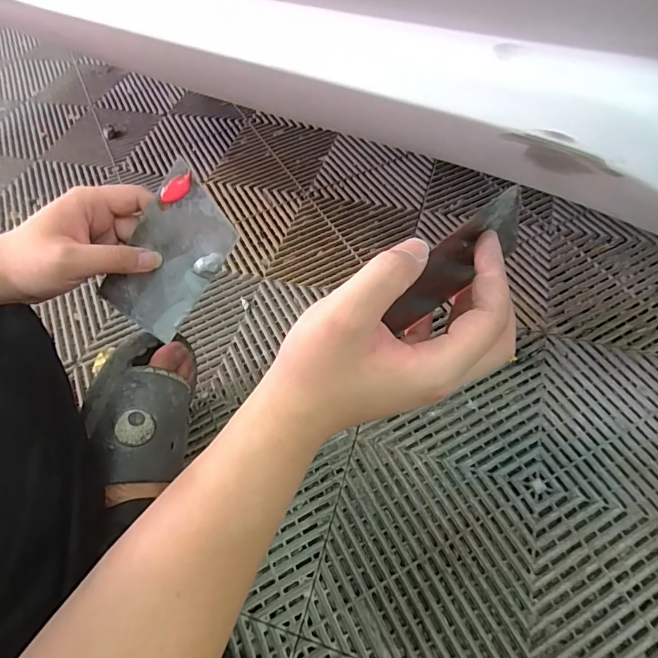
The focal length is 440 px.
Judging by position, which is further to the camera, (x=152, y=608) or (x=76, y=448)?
(x=76, y=448)

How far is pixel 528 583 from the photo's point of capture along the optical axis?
0.422 meters

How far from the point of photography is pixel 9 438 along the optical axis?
13.69 inches

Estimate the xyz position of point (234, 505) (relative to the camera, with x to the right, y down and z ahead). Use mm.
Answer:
(-47, 88, 217)

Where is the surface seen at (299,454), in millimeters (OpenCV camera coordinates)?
(-15, 66, 230)

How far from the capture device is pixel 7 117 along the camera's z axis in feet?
3.502

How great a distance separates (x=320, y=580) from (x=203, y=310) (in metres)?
0.399

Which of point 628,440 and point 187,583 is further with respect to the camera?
point 628,440

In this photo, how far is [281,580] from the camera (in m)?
0.444

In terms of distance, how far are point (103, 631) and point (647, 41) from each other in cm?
34.3

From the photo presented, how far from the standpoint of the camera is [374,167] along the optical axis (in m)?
0.805

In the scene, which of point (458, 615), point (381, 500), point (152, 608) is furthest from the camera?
point (381, 500)

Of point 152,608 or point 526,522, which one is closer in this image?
point 152,608

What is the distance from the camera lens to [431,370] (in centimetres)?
21.7

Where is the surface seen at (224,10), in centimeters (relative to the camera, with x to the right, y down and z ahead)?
(-6.2, -19.0, 26.1)

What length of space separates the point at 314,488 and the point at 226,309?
29.6 centimetres

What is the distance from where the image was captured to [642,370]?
1.732ft

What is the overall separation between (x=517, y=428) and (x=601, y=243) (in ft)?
1.078

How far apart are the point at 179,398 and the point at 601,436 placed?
47.0 centimetres

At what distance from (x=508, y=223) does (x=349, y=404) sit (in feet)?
0.455

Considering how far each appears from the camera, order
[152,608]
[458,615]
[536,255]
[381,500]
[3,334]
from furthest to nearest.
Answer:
1. [536,255]
2. [381,500]
3. [458,615]
4. [3,334]
5. [152,608]

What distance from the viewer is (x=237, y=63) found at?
0.890 feet

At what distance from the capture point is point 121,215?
1.200ft
